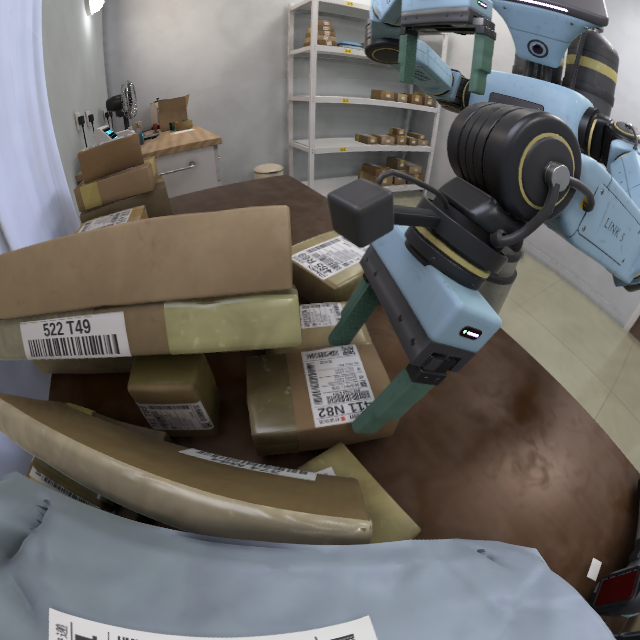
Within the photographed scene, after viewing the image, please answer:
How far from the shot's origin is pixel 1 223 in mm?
275

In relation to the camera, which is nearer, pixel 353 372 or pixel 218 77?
pixel 353 372

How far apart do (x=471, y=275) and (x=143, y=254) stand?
0.714 feet

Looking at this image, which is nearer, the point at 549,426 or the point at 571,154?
the point at 571,154

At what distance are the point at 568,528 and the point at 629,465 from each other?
15.0 centimetres

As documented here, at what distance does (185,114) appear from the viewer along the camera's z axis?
58.33 inches

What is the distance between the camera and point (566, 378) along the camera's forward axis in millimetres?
1228

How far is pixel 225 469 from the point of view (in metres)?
0.175

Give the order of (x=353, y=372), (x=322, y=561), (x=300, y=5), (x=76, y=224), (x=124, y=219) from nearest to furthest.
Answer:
1. (x=322, y=561)
2. (x=353, y=372)
3. (x=124, y=219)
4. (x=76, y=224)
5. (x=300, y=5)

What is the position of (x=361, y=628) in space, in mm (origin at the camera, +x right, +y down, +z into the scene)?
(14, 101, 64)

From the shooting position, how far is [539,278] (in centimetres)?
192.2

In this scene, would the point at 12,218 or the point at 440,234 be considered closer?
the point at 440,234

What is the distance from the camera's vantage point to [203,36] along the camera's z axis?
149.7 centimetres

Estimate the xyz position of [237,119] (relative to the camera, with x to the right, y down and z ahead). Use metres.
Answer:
(-0.679, -1.649, 2.100)

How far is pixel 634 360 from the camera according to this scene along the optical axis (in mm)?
1294

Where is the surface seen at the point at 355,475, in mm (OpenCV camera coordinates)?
(28, 124, 223)

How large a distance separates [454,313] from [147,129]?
2.609 m

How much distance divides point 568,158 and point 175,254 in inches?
9.97

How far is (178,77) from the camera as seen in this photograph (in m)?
1.643

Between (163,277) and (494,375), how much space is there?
368mm

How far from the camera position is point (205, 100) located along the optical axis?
1871 millimetres

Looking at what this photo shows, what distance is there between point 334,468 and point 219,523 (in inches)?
5.07

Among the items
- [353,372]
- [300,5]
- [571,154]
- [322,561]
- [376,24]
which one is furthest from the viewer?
[300,5]
